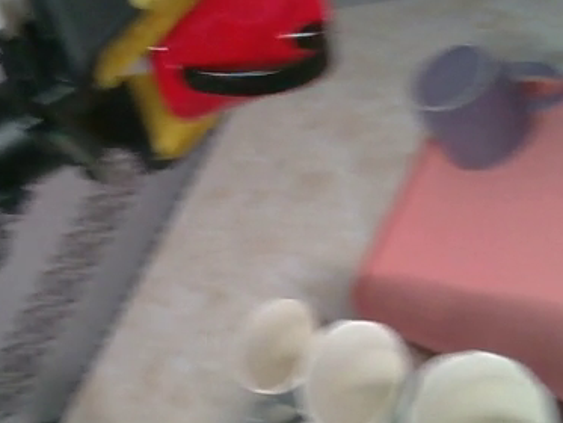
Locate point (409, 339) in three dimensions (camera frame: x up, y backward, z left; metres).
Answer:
(-0.112, -0.532, -0.111)

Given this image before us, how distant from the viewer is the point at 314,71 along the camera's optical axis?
272mm

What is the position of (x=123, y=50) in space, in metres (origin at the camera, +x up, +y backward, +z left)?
(0.069, -0.251, 0.068)

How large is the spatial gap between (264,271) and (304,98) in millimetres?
250

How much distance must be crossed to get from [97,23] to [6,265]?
59.9cm

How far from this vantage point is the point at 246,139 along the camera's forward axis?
2.738ft

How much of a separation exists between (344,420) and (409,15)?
52.1 cm

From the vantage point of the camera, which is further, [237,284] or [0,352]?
[0,352]

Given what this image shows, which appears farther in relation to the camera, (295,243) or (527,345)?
(295,243)

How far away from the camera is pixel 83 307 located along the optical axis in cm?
83.5

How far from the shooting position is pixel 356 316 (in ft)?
1.890

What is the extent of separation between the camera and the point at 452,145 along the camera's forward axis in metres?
0.560

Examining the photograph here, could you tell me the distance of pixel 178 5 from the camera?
260 mm

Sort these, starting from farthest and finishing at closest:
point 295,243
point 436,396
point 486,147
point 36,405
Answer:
point 36,405, point 295,243, point 486,147, point 436,396

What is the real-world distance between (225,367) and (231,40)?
449mm

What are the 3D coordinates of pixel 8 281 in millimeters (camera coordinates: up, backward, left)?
(-93, -750, 363)

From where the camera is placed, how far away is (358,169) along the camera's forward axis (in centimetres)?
67.7

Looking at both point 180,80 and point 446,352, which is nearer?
point 180,80

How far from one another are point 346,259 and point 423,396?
0.815ft

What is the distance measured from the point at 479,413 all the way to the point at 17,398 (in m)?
0.637

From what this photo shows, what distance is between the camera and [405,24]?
29.59 inches

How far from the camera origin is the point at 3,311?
751mm

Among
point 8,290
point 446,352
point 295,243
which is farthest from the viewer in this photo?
point 8,290
